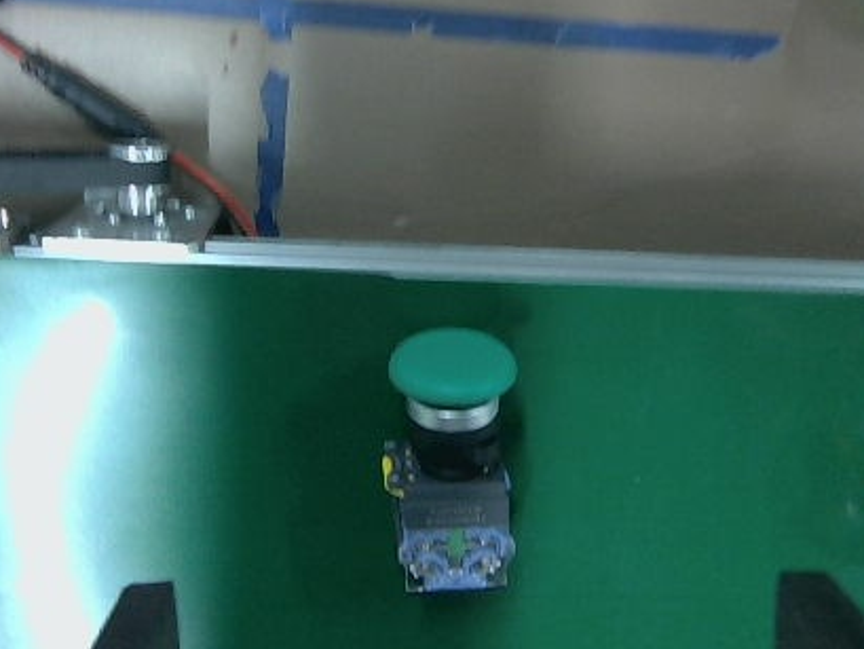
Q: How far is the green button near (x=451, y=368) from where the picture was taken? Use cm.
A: 30.3 cm
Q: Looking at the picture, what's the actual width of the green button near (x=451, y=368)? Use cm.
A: 2.4 cm
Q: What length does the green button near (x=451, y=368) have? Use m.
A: 0.039 m
